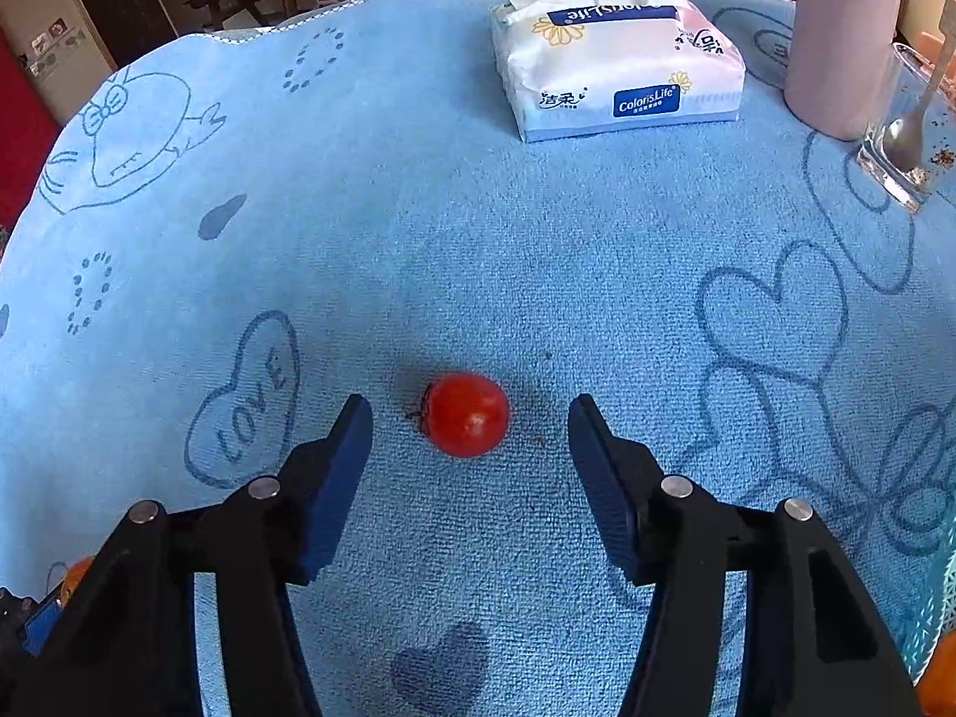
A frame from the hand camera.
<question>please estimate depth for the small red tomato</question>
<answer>4.9 in</answer>
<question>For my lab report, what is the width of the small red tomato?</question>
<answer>1.1 in</answer>
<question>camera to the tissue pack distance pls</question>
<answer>6.8 in</answer>
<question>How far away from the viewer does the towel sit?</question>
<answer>7.1 in</answer>
